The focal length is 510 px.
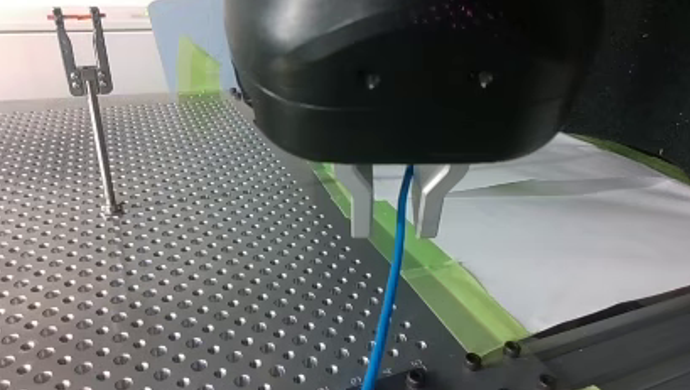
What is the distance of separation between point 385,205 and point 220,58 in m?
0.720

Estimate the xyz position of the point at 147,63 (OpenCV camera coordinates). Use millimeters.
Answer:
(-445, -297, 1177)

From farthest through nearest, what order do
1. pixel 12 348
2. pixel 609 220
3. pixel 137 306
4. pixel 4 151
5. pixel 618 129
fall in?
pixel 618 129 → pixel 4 151 → pixel 609 220 → pixel 137 306 → pixel 12 348

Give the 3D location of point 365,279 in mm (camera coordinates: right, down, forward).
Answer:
(15, 63, 379)

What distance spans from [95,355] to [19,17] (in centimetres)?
113.5

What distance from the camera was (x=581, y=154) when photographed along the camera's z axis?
0.682 m

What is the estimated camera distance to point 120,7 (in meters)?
1.281

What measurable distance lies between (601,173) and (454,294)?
35.5cm

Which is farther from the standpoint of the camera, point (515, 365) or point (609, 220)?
point (609, 220)

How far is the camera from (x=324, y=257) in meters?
0.404

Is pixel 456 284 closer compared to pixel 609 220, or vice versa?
pixel 456 284

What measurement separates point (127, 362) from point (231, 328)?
62 mm

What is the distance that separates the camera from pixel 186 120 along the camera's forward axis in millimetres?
698

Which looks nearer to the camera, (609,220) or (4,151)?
(609,220)

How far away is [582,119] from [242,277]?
0.589 metres

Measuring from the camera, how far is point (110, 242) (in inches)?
16.30

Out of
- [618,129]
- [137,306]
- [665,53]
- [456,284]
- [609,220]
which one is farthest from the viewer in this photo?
[618,129]

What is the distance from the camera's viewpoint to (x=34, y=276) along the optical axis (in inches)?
14.43

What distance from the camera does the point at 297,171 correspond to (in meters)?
0.558

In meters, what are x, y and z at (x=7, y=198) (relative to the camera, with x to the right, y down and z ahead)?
(-0.304, 0.003, 0.468)

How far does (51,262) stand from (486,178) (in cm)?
43.4

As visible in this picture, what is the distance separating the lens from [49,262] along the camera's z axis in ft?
1.244

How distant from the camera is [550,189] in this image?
564mm
